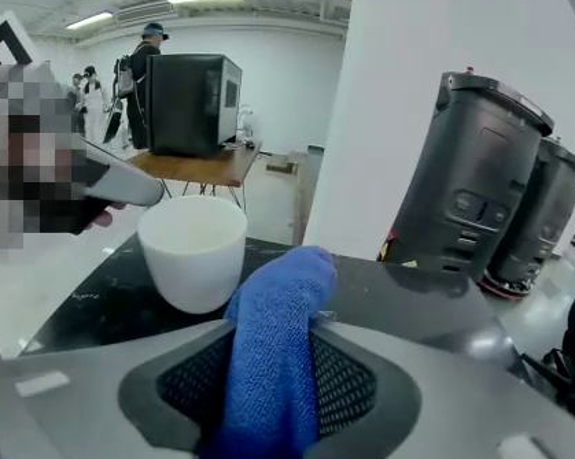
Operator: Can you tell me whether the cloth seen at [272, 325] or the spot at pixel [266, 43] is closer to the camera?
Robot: The nearer one is the cloth seen at [272, 325].
